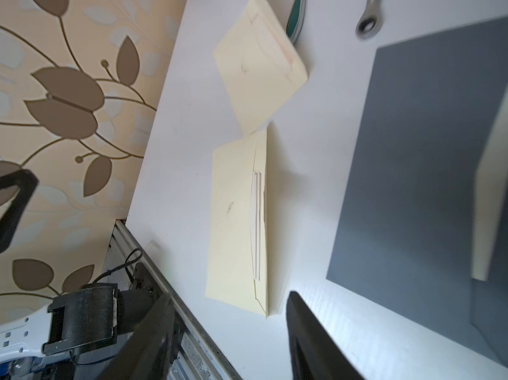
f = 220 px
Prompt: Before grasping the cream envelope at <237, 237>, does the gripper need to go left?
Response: No

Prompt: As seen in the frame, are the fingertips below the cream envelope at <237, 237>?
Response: Yes

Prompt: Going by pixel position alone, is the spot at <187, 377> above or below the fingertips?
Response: Below

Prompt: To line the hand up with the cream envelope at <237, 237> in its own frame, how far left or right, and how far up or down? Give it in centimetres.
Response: 1.3 cm right; 10.7 cm down

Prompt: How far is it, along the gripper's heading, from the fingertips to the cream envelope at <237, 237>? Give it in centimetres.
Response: Around 17.3 cm

